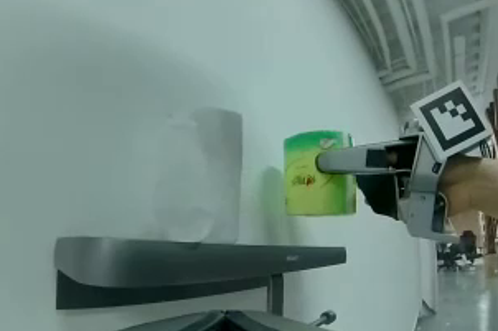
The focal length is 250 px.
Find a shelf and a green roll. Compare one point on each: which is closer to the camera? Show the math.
Shelf: pixel (188, 265), depth ≈ 11.9 cm
Green roll: pixel (315, 172), depth ≈ 28.4 cm
Comparison: 11.9 < 28.4
Closer: shelf
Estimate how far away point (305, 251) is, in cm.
20.1
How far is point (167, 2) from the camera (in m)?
0.264
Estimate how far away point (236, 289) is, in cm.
26.9
